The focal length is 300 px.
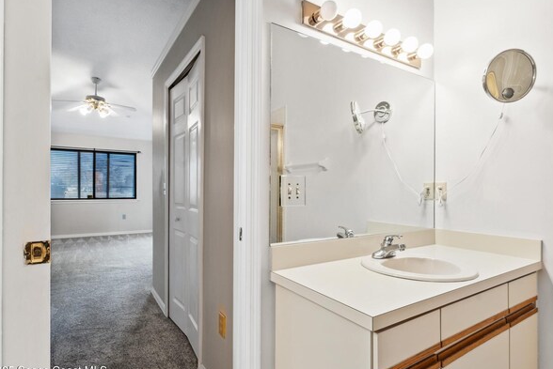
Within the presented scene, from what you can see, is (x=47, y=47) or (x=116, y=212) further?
(x=116, y=212)

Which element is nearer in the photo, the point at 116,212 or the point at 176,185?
the point at 176,185

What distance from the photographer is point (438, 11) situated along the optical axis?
190cm

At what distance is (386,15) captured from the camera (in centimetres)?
171

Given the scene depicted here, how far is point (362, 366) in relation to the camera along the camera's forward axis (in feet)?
2.73

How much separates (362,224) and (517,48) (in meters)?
1.21

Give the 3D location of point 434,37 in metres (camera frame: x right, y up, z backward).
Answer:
(1.01, 0.94, -1.92)

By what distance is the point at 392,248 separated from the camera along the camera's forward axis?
1408 mm

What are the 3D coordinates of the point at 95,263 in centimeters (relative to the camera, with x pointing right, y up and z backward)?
(-261, -114, -438)

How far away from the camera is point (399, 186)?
1.81 m

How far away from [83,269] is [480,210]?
4.53 meters

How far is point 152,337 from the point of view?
225 centimetres

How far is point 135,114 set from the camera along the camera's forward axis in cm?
501

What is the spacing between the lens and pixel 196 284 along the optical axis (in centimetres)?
209

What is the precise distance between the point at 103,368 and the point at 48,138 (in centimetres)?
161

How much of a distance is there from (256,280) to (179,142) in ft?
5.65

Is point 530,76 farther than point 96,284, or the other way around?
point 96,284

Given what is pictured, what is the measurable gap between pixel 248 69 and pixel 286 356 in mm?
1171

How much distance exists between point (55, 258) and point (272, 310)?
4.73 meters

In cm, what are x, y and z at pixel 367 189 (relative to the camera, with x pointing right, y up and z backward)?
(50, -3, -164)

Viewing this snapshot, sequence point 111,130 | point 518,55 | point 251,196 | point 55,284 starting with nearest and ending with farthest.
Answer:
point 251,196 → point 518,55 → point 55,284 → point 111,130

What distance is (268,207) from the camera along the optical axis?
4.14ft

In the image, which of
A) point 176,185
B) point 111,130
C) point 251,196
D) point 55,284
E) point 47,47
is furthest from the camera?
point 111,130
